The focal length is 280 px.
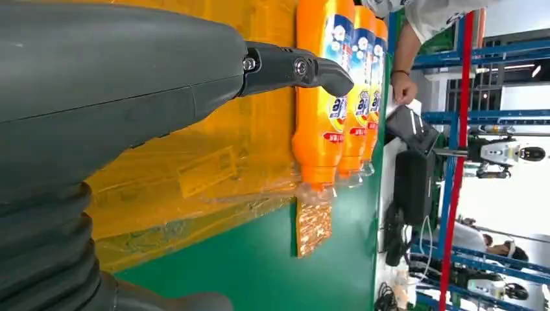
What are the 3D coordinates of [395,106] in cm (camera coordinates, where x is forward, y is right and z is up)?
(86.5, 36.2, 15.8)

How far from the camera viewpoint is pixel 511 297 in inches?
113.06

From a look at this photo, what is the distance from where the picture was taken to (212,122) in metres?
0.291

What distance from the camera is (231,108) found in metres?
0.311

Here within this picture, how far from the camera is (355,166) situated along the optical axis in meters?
0.465

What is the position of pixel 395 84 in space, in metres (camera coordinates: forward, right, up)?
(0.821, 0.346, 0.216)

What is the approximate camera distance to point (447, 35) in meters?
2.011

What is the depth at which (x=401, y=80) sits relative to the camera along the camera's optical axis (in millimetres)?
816

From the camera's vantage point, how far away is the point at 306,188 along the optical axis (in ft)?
1.360

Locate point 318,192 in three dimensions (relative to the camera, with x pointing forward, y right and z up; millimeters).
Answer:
(414, 58, -52)

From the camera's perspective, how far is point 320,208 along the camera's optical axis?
0.505 meters

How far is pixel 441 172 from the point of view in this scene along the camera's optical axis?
2.107m
